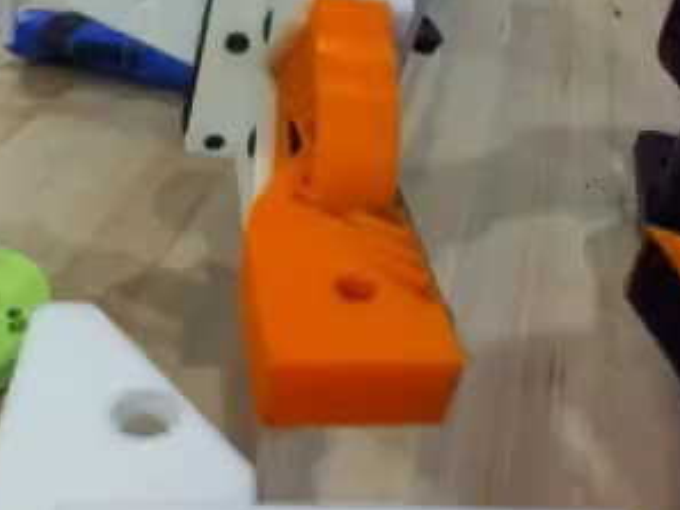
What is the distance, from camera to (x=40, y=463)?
11.9 cm

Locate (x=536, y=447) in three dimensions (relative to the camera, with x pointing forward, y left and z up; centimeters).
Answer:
(37.2, -8.3, -8.1)

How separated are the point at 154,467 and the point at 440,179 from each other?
1.392 feet

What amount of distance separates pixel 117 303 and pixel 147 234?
0.057 meters

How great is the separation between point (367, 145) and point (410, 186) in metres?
0.331

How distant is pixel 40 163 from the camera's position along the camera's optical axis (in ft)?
1.595

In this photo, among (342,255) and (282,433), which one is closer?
(342,255)

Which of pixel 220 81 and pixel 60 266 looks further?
pixel 60 266

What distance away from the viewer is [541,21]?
75.6 cm

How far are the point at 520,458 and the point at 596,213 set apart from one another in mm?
206

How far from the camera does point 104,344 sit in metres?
0.142

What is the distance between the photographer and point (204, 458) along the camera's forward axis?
4.93 inches

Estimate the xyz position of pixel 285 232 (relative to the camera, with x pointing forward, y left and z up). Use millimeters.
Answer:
(180, 12, 5)

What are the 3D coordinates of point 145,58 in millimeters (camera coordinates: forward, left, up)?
(552, 133, 134)

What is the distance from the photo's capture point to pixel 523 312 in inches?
17.30

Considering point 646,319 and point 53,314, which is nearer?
point 53,314

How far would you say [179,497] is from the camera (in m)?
0.118

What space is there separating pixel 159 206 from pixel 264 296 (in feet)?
1.048

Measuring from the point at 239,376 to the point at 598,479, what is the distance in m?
0.157

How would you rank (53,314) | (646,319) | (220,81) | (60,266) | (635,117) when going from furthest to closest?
(635,117) → (60,266) → (220,81) → (646,319) → (53,314)

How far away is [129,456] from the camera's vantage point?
12.3cm

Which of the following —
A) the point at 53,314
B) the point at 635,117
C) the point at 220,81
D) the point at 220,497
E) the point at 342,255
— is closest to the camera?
the point at 220,497

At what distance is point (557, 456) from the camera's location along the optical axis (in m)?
0.370
